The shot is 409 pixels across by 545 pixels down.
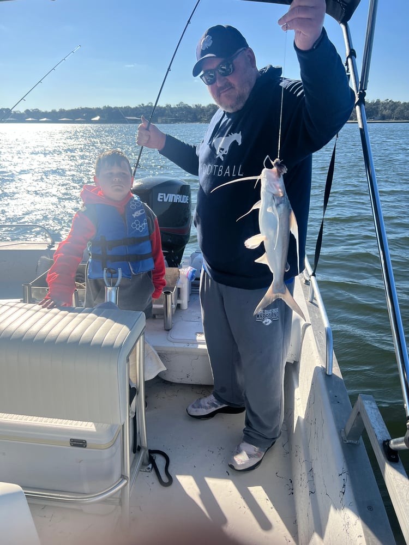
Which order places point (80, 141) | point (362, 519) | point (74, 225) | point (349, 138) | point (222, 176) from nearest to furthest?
point (362, 519) < point (222, 176) < point (74, 225) < point (349, 138) < point (80, 141)

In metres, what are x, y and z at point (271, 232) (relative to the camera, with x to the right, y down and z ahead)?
(0.25, -0.15, 1.56)

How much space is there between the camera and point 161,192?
4133 millimetres

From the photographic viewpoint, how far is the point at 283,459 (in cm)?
252

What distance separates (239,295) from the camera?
88.2 inches

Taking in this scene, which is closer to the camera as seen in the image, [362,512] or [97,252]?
[362,512]

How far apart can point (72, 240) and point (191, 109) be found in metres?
3.12

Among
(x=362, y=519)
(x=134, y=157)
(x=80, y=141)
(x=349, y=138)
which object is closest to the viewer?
(x=362, y=519)

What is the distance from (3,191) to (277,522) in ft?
71.2

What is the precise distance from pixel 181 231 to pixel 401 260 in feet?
19.2

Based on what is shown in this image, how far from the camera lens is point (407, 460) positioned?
12.1 ft

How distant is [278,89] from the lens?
6.63ft

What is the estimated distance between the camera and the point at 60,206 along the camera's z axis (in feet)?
51.4

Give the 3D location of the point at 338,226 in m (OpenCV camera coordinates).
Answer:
(3.42, -1.18, 10.60)

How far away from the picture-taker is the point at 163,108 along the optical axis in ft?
13.7

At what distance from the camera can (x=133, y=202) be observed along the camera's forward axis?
2844 millimetres

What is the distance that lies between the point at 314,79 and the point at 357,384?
4246mm

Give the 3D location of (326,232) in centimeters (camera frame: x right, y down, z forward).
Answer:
(302, -98, 1027)

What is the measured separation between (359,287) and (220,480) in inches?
221

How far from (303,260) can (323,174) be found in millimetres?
16589

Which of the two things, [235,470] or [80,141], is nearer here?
[235,470]

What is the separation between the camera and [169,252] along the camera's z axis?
4.17 m

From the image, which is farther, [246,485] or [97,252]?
[97,252]
